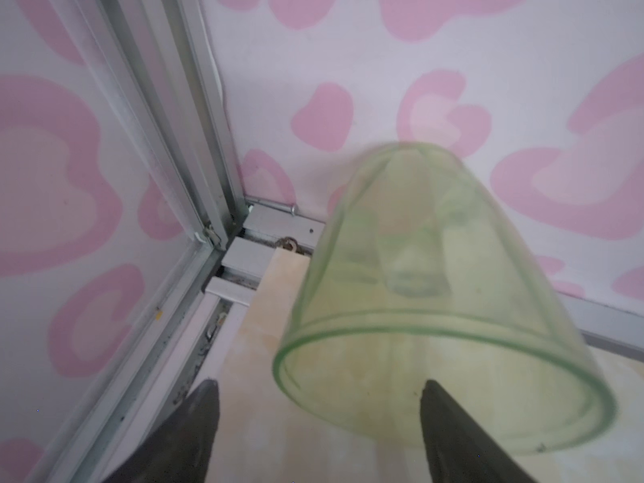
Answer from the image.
the spot at (481,137) z distance from camera ... 12.4cm.
the spot at (392,106) depth estimate ... 12.7cm.
nearer the camera, the spot at (170,155) or the spot at (283,166) ... The spot at (170,155).
the spot at (77,376) compared to the spot at (595,187), nearer ... The spot at (595,187).
Distance (the spot at (392,106), the spot at (77,376)) ... 21.3cm.
depth of the spot at (42,341) ... 12.5cm.
